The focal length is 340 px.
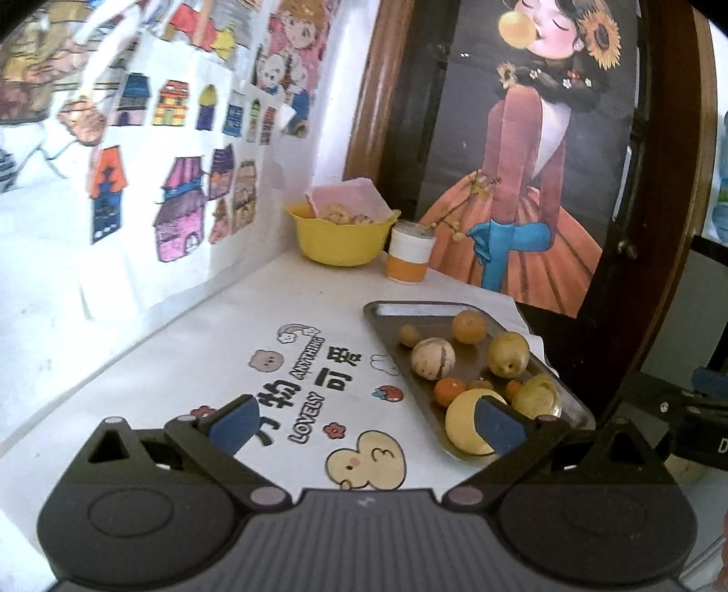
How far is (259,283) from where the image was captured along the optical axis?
0.49 m

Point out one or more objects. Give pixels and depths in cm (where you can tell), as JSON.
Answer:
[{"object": "small orange fruit", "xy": [448, 390]}, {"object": "white-and-orange cup", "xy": [408, 257], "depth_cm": 59.4}, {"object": "orange dress", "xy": [523, 191], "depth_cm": 82.3}, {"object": "white tabletop", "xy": [219, 337], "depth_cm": 34.5}]

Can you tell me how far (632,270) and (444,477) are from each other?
38.69 inches

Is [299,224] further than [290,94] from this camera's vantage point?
Yes

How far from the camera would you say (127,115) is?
187 mm

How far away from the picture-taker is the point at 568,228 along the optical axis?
32.86 inches

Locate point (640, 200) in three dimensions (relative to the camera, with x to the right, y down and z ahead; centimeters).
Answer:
(85.0, -35.9, 73.8)

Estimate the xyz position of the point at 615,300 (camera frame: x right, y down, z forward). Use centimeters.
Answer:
(79.5, -4.9, 86.0)

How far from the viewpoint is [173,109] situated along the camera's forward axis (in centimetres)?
23.1

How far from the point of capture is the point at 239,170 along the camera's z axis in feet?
1.27

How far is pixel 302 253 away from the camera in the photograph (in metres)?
0.66

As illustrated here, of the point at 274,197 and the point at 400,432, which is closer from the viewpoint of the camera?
the point at 400,432

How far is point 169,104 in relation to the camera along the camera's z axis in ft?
0.74

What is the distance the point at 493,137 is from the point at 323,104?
47.0cm

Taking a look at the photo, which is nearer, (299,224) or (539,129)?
(299,224)

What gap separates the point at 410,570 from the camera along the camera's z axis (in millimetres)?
40

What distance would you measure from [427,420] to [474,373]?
12.4 centimetres

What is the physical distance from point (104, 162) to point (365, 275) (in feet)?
1.57
